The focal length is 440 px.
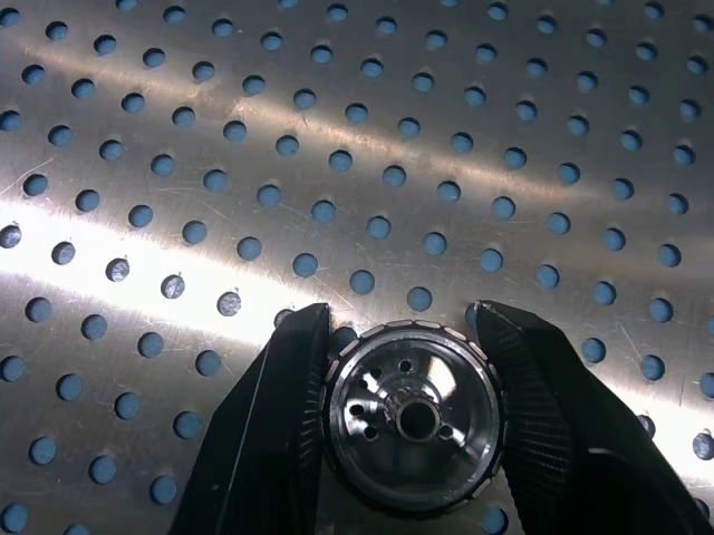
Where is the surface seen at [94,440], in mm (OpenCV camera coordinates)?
(-62, 42, 105)

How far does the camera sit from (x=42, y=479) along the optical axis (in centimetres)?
10.3

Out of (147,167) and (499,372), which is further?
(147,167)

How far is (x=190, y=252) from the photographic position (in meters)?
0.117

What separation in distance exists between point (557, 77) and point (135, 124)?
128 millimetres

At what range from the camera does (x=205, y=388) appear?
10.8cm

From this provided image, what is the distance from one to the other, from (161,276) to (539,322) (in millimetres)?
91

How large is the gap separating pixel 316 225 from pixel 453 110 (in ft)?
0.178

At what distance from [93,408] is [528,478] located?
0.322 ft

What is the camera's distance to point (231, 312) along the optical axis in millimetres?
114

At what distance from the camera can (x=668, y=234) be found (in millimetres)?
125

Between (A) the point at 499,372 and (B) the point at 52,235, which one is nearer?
(A) the point at 499,372

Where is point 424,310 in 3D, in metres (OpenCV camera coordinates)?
(0.019, 0.011, 0.116)

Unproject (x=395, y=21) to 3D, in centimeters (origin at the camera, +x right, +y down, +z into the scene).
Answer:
(1.4, -7.8, 13.9)

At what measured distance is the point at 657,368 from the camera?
0.115 meters

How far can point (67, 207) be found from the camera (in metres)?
0.119

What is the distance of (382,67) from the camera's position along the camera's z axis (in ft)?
0.440

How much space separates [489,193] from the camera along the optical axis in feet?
0.411

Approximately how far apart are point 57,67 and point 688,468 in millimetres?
204

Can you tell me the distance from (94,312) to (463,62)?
127 mm
